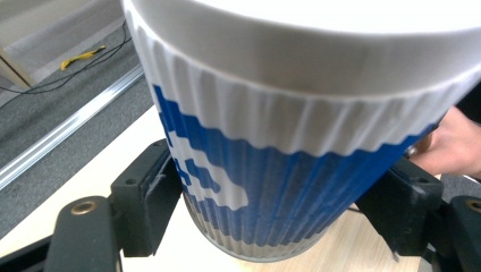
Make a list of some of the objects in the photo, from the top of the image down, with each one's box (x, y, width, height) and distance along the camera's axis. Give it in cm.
1. black cable: [0, 22, 132, 72]; 152.1 cm
2. yellow strap: [60, 45, 46, 25]; 148.4 cm
3. silver metal rail: [0, 65, 143, 125]; 111.1 cm

